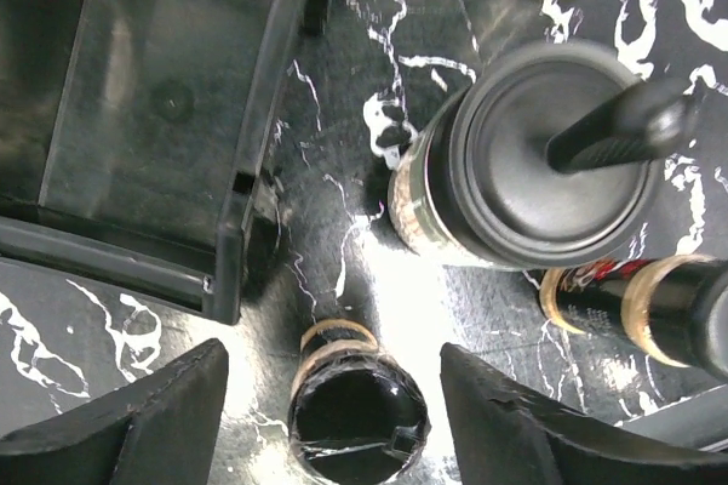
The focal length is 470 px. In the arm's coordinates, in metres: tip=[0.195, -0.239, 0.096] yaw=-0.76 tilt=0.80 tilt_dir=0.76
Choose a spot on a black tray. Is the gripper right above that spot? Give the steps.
Black tray: pixel (113, 120)
Where the gripper would land: (336, 356)
Gap right in the image ≈ -0.103 m
Gap up in the image ≈ 0.095 m
Image right, in the arm's axes = (cos(yaw), sin(yaw)) = (cos(-0.76), sin(-0.76)) = (0.725, -0.689)
Image up, in the arm's axes = (-sin(yaw), cos(yaw)) = (0.689, 0.725)
Move = gap right × image right + gap up × image up = -0.103 × (0.725, -0.689) + 0.095 × (0.689, 0.725) = (-0.009, 0.140) m
Goal = tip + move = (0.195, -0.239) + (-0.009, 0.140) = (0.186, -0.099) m
Distance to move = √((-0.009)² + 0.140²) = 0.140 m
Lined up (within 0.02 m)? 0.140 ≥ 0.02, so no
